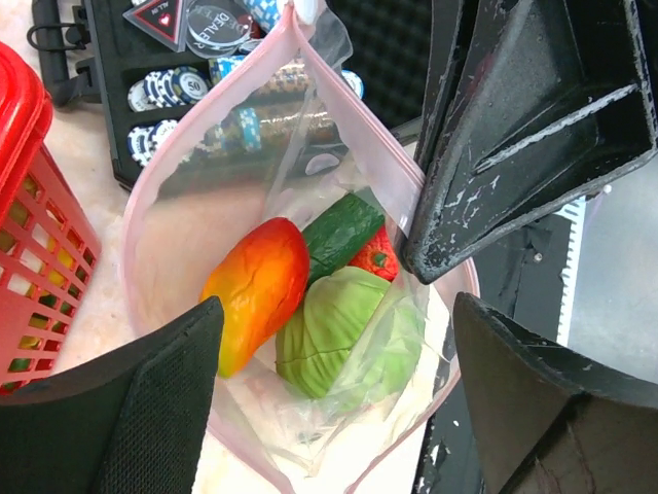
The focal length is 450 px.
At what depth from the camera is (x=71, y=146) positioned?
0.419 metres

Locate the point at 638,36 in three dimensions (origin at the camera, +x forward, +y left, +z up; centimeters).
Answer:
(11.1, -8.0, 5.4)

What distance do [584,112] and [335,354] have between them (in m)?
0.207

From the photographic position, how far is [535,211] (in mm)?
133

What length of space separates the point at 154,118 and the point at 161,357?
0.342 m

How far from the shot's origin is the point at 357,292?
0.971 ft

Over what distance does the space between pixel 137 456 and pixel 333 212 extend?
10.91 inches

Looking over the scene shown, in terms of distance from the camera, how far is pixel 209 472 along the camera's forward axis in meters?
0.378

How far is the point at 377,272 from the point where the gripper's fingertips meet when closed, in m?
0.211

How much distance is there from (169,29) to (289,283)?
0.955 feet

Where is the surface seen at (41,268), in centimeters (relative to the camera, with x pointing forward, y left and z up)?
(27.8, 17.8, -1.3)

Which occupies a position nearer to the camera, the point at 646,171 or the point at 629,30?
the point at 629,30

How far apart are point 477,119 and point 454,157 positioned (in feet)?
0.038

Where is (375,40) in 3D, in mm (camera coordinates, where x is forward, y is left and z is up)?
(434, -46, 202)

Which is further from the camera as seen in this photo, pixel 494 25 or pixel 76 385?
pixel 494 25

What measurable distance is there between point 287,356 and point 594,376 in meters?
0.246

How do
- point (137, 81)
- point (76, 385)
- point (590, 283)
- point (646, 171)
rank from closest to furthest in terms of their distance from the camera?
point (76, 385), point (137, 81), point (590, 283), point (646, 171)

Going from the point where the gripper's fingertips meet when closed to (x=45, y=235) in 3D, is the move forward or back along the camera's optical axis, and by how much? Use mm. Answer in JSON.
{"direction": "forward", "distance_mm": 118}

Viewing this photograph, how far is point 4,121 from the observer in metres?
0.178

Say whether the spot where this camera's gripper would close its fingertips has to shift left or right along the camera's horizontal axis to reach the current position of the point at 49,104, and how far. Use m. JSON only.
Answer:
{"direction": "left", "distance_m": 0.129}

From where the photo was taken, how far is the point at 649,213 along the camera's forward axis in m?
0.523

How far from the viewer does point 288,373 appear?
0.292 m

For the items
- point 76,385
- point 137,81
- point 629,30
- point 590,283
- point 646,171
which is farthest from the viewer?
point 646,171

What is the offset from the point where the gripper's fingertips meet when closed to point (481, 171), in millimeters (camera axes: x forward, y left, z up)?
(-22, -40, 41)

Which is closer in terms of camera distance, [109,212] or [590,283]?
[109,212]

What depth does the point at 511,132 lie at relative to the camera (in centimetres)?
12.7

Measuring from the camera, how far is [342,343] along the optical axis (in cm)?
28.4
